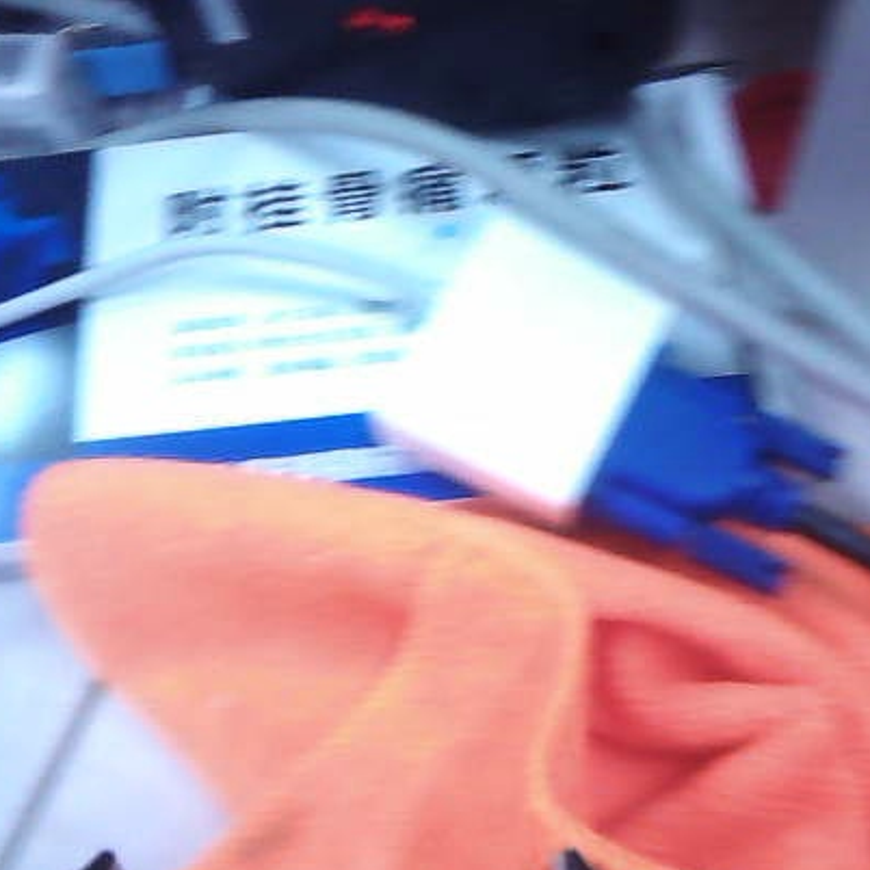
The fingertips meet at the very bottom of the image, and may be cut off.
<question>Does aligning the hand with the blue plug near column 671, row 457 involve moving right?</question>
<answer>yep</answer>
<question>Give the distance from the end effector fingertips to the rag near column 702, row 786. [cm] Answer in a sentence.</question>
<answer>The Euclidean distance from the gripper fingertips to the rag near column 702, row 786 is 8.6 cm.</answer>
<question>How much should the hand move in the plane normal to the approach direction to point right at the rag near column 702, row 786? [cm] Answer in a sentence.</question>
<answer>The sideways and vertical offset from the gripper's axis to the rag near column 702, row 786 is 5.2 cm right and 4.6 cm down.</answer>
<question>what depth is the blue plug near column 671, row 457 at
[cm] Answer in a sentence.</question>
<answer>The distance between the camera and the blue plug near column 671, row 457 comes out to 16.8 cm.</answer>
